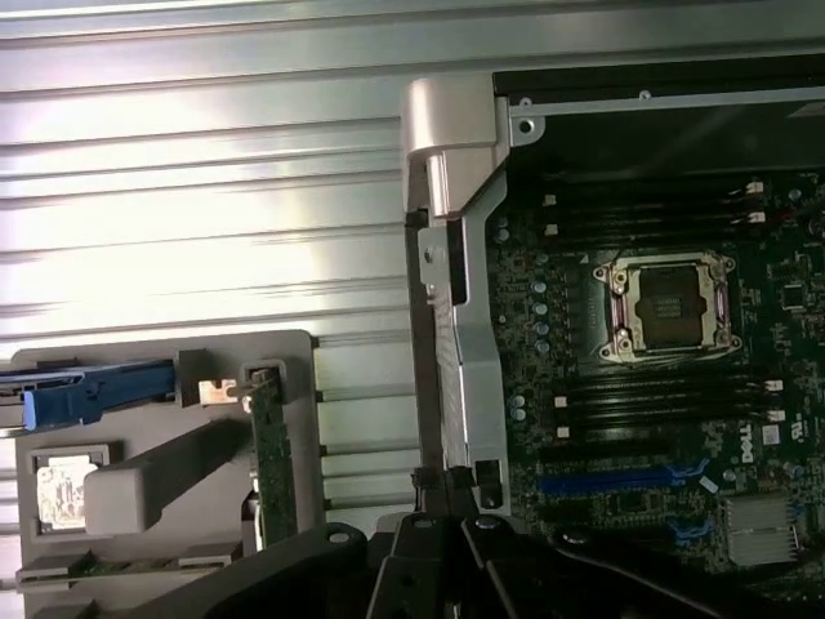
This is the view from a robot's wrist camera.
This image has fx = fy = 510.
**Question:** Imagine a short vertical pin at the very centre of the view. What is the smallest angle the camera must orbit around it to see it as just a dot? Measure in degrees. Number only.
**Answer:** 2

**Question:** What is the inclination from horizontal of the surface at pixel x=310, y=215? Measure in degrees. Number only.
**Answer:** 0

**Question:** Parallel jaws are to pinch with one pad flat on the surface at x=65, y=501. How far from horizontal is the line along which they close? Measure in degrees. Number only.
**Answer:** 88

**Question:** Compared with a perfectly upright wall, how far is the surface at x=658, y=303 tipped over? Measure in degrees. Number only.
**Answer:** 89

